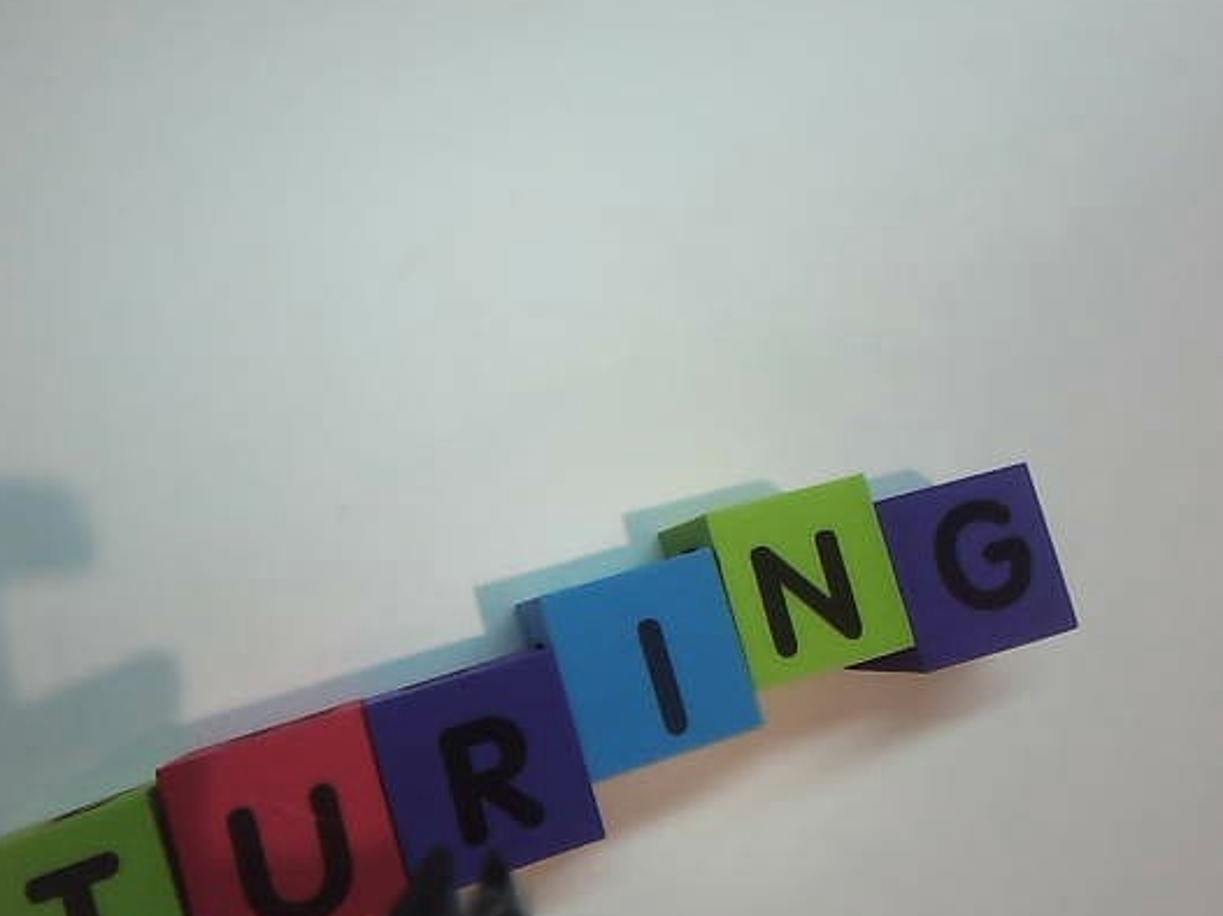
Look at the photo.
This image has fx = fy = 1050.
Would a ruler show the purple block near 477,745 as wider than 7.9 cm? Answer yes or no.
No.

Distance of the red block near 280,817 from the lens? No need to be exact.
26 cm.

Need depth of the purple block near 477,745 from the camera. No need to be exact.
27 cm.

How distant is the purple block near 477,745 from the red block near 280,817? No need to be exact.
5 cm.

